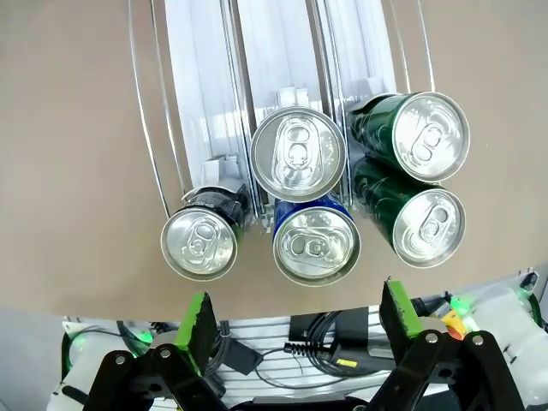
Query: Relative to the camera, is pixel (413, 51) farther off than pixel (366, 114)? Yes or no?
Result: yes
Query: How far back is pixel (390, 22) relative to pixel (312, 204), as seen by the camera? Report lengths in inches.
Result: 3.2
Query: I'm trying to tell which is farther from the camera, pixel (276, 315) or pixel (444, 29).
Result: pixel (276, 315)
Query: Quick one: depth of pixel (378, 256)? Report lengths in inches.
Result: 13.1
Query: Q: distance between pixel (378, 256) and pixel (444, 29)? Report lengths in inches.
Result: 10.4
